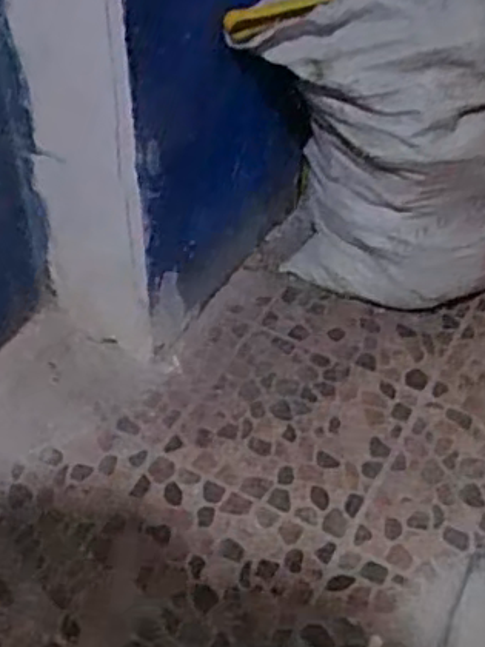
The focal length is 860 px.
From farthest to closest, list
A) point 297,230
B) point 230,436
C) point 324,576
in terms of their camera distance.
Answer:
point 297,230 > point 230,436 > point 324,576

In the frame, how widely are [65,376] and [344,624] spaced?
619mm

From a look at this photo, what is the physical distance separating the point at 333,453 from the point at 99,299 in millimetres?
452

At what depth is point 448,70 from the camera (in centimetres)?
122.1

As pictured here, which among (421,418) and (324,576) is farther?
(421,418)

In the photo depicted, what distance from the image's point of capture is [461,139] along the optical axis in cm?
127.5

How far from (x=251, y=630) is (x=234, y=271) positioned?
0.680 metres

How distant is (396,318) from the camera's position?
152.1 cm

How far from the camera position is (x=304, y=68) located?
4.104 ft

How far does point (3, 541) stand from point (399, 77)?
881 millimetres

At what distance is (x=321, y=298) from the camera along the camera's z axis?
5.141 feet

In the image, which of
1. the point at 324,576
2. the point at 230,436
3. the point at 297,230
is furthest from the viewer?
the point at 297,230

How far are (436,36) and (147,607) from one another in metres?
0.897

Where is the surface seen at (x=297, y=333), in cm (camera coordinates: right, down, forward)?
(9.8, 1.8, 153.2)

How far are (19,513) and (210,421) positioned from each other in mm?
327

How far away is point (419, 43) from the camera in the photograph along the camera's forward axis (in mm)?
1224

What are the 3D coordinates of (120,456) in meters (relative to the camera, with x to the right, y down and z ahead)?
(-0.191, 0.209, 1.349)

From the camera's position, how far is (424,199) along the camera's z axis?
1.356 m

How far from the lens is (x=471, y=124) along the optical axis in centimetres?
126.6

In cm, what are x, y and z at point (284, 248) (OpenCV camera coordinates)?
(7.7, -13.9, 161.1)

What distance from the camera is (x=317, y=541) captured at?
1241 millimetres

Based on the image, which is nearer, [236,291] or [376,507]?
[376,507]
